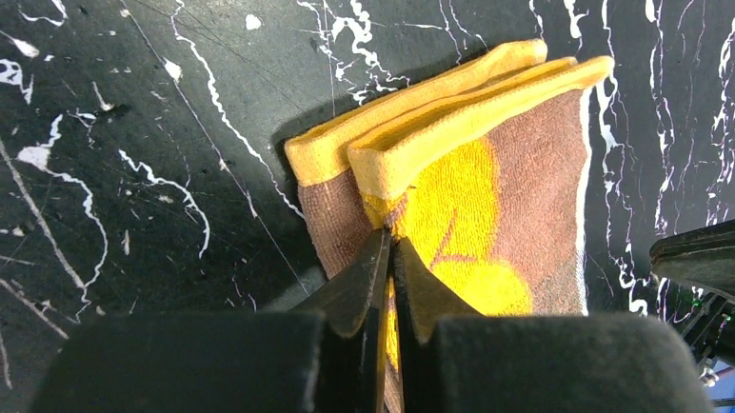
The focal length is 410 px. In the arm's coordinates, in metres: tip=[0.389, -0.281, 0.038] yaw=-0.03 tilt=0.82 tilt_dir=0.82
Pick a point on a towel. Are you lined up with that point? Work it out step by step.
Towel: at (452, 166)
Spot straight below the gripper: (363, 224)
Error right in the picture ≈ 0.032 m
Error up in the picture ≈ 0.023 m
Picture right, in the arm's axes = (cos(yaw), sin(yaw)) = (cos(-0.03), sin(-0.03)) = (1.000, -0.030)
Picture up, in the arm's axes = (-sin(yaw), cos(yaw)) = (0.030, 1.000)
Move = error right × picture right + error up × picture up = 0.032 × (1.000, -0.030) + 0.023 × (0.030, 1.000) = (0.033, 0.022) m
New position = tip + move = (0.389, -0.281) + (0.033, 0.022) = (0.422, -0.259) m
Length of the move = √(0.033² + 0.022²) = 0.040 m
Lined up (within 0.02 m)? 0.040 ≥ 0.02, so no
